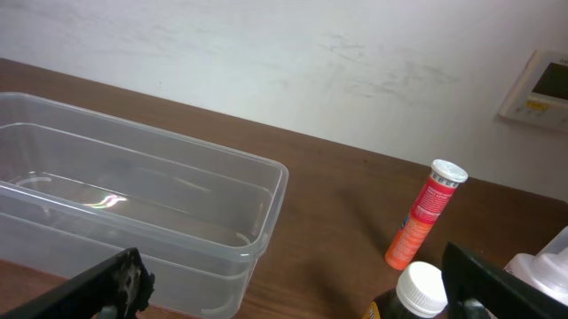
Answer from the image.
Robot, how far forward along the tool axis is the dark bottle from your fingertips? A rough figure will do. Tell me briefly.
Something like 54mm.
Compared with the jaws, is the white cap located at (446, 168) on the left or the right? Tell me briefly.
Right!
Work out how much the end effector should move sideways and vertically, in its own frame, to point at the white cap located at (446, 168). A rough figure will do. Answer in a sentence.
You'd move 161mm right and 54mm down.
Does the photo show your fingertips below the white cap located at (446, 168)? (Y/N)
Y.
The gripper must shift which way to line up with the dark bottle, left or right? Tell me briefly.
Right, that's it.
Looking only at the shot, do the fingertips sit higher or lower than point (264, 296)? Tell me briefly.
The fingertips are higher in the shot.
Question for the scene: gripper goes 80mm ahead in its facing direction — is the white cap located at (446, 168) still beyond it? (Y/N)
Y
